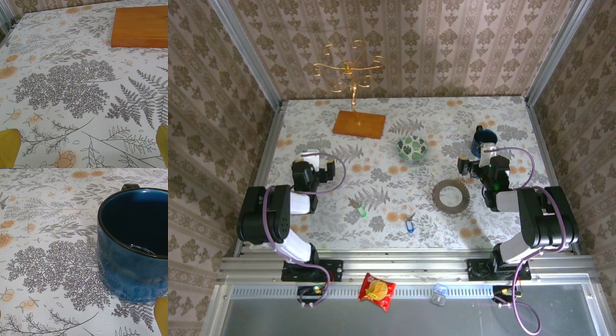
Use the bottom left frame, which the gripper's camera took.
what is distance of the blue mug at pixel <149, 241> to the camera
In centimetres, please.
18.9 cm.
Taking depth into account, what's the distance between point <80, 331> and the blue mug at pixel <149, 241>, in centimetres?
12.7 cm.
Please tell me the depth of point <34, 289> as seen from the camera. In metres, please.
0.182 m.
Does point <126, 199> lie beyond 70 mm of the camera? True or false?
True.
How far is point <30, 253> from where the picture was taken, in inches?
8.6 in.
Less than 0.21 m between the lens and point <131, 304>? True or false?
True.
